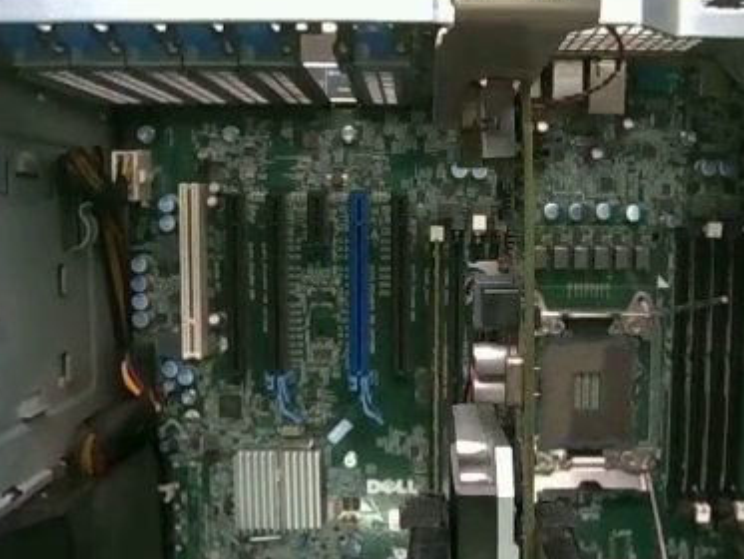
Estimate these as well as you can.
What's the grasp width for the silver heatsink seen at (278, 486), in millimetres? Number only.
44
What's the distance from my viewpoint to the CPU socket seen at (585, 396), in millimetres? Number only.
400
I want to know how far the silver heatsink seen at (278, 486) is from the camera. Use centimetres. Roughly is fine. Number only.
40
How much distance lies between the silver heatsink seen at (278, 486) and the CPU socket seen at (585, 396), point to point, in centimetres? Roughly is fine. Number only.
16
